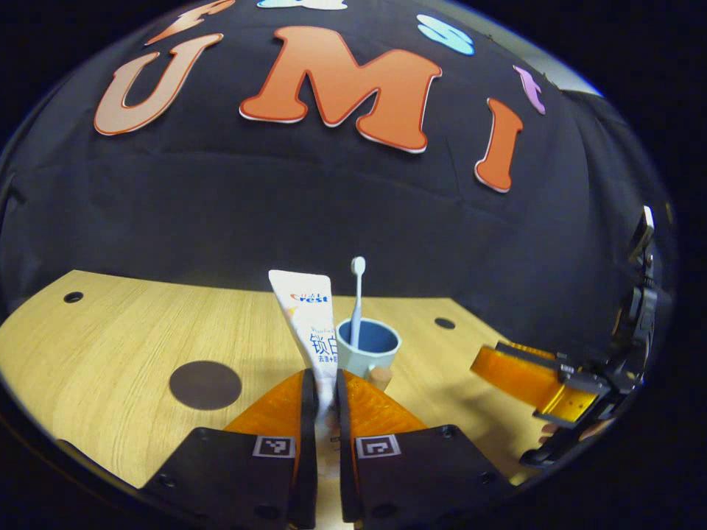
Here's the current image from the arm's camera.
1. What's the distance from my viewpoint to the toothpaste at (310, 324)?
Looks like 137 mm.
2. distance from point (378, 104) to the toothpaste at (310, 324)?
Roughly 476 mm.
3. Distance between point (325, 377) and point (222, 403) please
My estimate is 210 mm.
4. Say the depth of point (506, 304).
Roughly 829 mm from the viewpoint.
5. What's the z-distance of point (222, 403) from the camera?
About 211 mm.
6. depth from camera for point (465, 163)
Roughly 492 mm.
